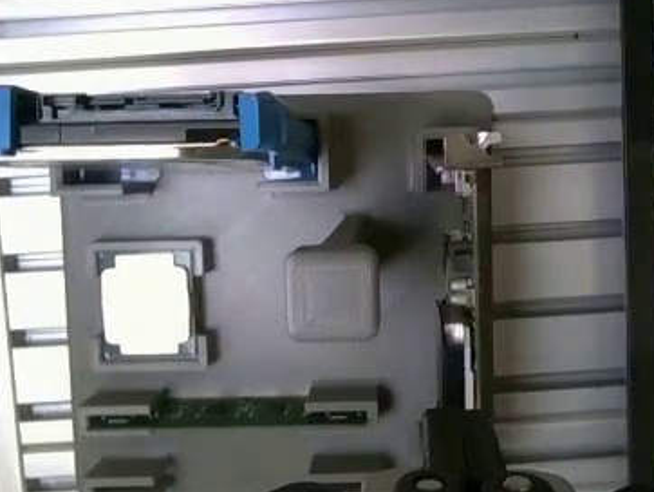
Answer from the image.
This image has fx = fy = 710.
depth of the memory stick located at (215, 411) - 362mm
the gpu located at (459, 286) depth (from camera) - 289mm
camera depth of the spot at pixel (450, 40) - 352mm
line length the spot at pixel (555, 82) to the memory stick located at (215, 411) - 237mm
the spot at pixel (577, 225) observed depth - 355mm
